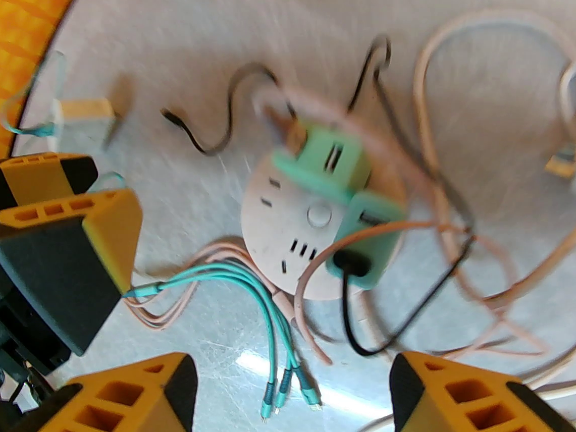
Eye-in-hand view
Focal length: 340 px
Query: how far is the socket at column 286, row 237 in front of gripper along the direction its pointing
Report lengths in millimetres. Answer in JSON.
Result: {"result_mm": 108}
